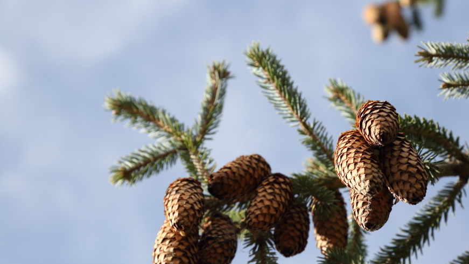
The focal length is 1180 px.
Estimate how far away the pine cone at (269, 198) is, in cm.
116.7
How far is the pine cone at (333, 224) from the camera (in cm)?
122.3
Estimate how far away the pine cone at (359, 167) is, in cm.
107.7
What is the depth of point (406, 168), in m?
1.078
